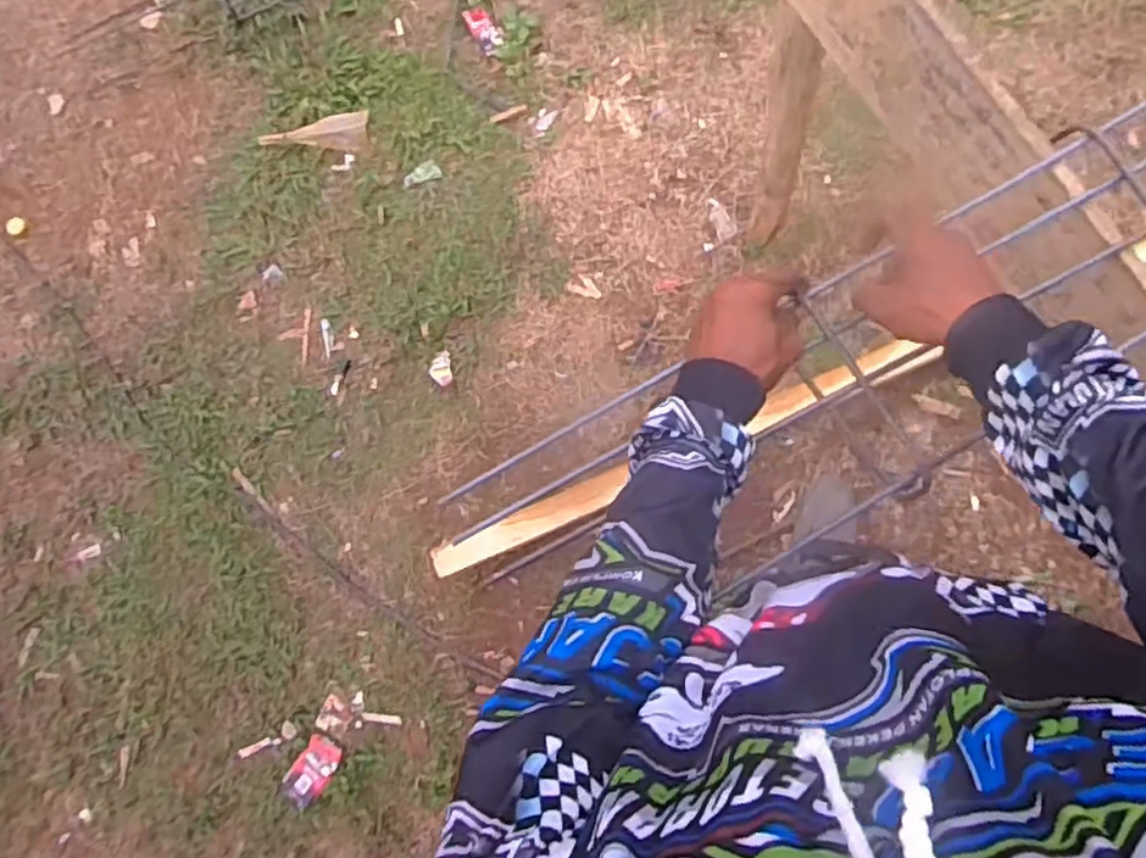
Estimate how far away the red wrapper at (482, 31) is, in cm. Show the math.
Edge pixels: (465, 9), (496, 53)
True size ≈ 11.3 cm
Size in pixels = √((496 − 465)² + (53 − 9)²) = 54 px
Focal length ≈ 800 px
Distance from the camera = focal length × true size ÷ size in pixels = 800 × 11.3 ÷ 54 = 167.4 cm
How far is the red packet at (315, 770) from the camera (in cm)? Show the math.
Edge pixels: (333, 740), (292, 801)
True size ≈ 13.5 cm
Size in pixels = √((333 − 292)² + (801 − 740)²) = 73 px
Distance from the camera = focal length × true size ÷ size in pixels = 800 × 13.5 ÷ 73 = 147.9 cm
